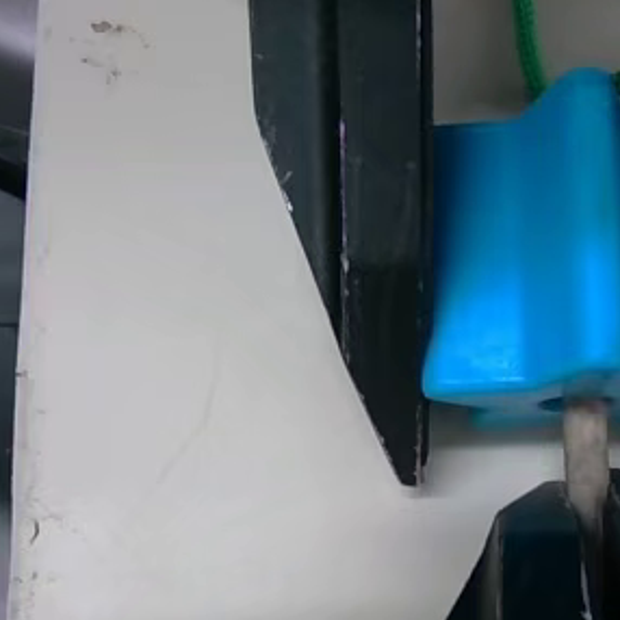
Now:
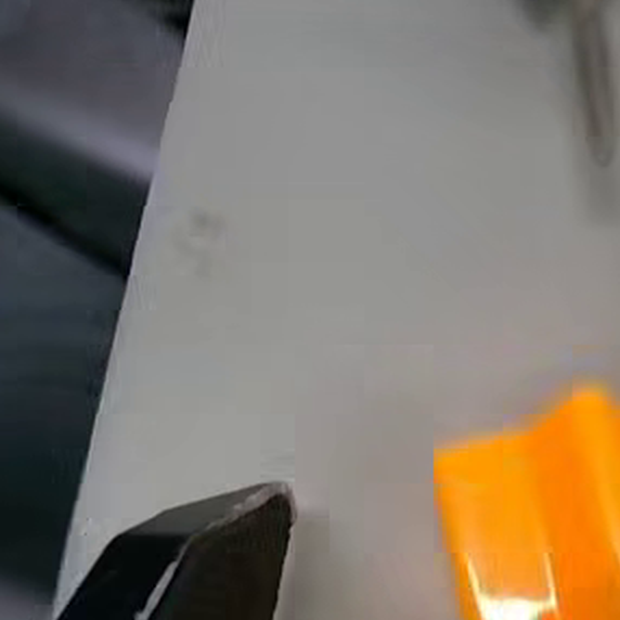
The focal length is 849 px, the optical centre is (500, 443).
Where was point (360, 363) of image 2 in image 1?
hidden
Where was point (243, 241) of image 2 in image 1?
[155, 40]
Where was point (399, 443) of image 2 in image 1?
hidden
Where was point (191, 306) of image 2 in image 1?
[110, 117]
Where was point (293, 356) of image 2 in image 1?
[231, 155]
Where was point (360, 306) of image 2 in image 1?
hidden
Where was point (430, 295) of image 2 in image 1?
hidden
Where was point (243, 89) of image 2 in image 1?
out of view
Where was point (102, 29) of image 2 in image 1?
out of view
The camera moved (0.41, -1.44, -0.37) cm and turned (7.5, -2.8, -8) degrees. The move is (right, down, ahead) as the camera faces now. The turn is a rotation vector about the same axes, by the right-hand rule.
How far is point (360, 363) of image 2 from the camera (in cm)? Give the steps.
Same point in image 1: hidden, so can't triangulate
Depth ≈ 11.6 cm
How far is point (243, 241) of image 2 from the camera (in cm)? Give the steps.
Same point in image 1: (155, 40)
Lens distortion: too large to triangulate
Depth ≈ 12.3 cm
